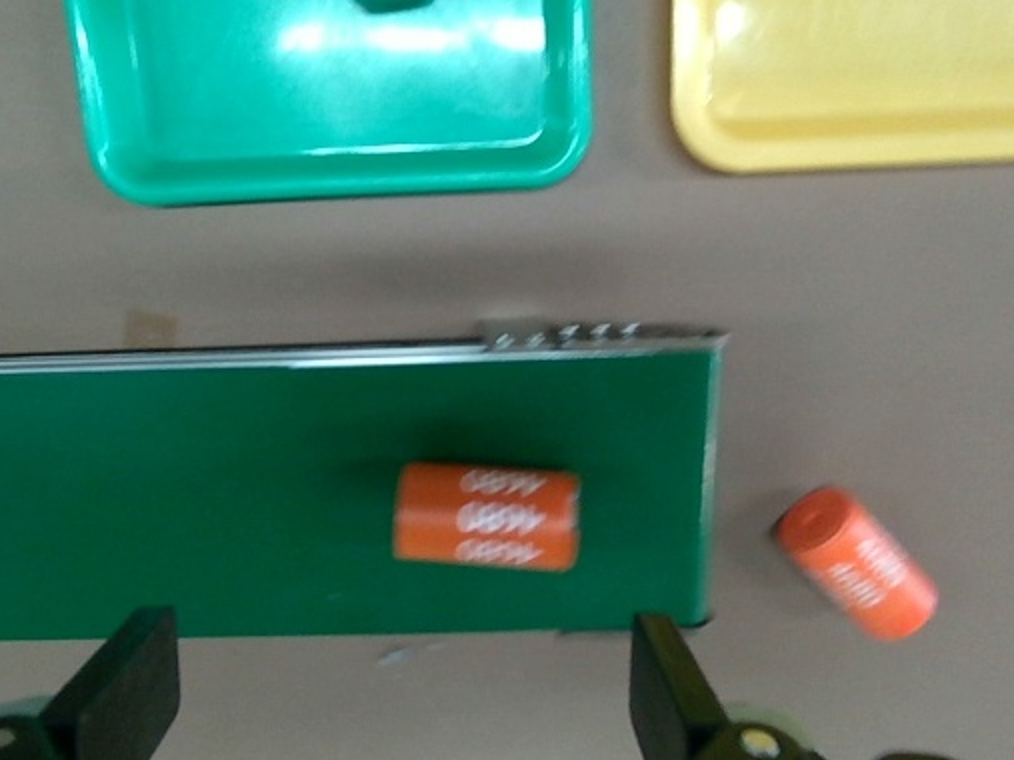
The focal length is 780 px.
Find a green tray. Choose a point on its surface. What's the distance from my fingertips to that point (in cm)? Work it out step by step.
Where the fingertips would meet: pixel (412, 633), depth ≈ 16.4 cm
Green tray: pixel (251, 87), depth ≈ 40.1 cm
Forward = object depth − fingertip depth = 40.1 − 16.4 = 23.7 cm
Right of the fingertips ≈ -9.9 cm
Down from the fingertips ≈ -19.7 cm
Total distance = √(forward² + right² + down²) = √(23.7² + (-9.9)² + (-19.7)²) = 32.4 cm
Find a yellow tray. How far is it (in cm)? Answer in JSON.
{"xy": [869, 17], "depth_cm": 38.4}
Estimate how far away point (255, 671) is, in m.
0.497
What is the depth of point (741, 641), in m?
0.484
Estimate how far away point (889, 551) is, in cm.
42.7
